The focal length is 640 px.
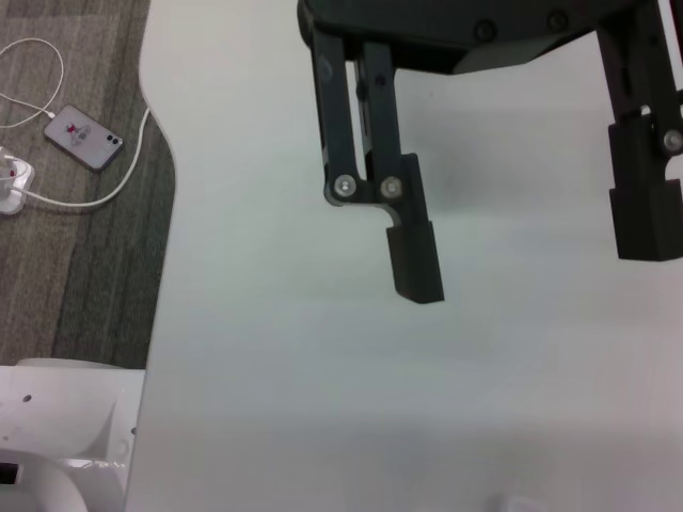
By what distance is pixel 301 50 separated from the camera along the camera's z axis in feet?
0.888

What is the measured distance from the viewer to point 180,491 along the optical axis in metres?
0.211

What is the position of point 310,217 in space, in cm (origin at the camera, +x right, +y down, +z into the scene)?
(-1.5, -1.5, 24.2)

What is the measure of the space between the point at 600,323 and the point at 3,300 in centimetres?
110.9

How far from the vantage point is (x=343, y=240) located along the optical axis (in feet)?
0.778

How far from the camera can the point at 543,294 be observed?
0.729ft

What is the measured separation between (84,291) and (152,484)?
3.123 feet

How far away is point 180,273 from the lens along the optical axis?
0.238 m

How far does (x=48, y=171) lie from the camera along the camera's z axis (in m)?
1.171

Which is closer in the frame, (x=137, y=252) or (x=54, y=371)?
(x=54, y=371)

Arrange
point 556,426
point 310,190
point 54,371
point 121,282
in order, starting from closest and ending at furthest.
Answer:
point 556,426 → point 310,190 → point 54,371 → point 121,282

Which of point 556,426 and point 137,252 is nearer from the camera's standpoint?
point 556,426

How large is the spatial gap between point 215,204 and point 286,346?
0.064 meters

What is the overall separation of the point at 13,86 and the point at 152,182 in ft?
1.206

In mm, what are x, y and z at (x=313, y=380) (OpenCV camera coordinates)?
(-12, 42, 220)

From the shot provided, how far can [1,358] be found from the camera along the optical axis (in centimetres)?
106.4

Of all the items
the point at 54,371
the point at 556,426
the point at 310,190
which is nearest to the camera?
the point at 556,426

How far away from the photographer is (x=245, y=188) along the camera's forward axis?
0.249 meters

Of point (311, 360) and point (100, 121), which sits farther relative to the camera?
point (100, 121)

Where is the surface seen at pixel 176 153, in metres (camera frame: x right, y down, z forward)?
(-0.068, -0.042, 0.258)

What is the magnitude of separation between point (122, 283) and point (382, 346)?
0.947 metres

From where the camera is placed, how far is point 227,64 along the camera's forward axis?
27.2 centimetres

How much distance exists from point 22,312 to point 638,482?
109.4 cm
